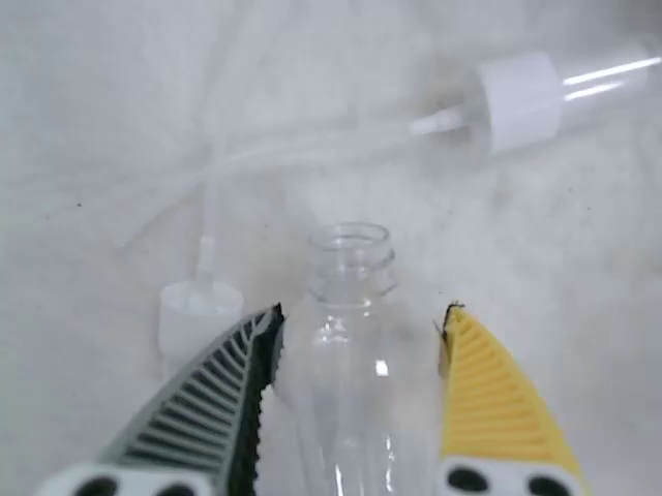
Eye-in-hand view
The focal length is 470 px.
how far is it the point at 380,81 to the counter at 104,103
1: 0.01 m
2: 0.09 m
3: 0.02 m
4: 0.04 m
2
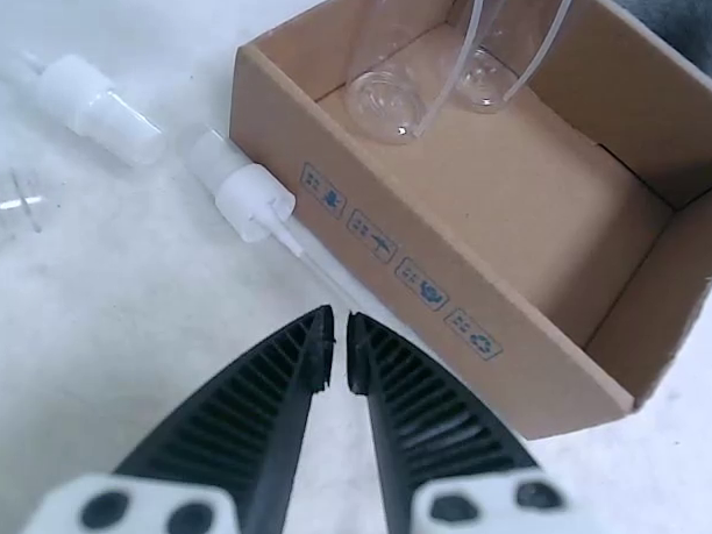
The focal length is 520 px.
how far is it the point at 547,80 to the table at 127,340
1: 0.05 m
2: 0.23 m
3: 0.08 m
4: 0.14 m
2
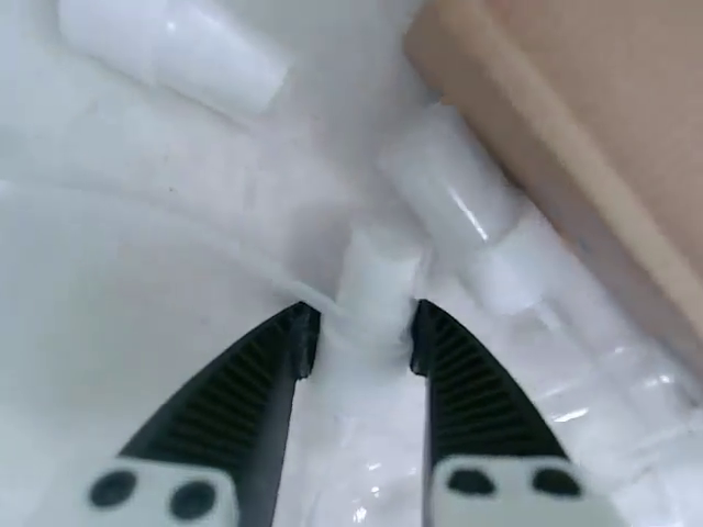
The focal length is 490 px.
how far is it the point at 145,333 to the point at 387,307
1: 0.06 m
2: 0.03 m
1
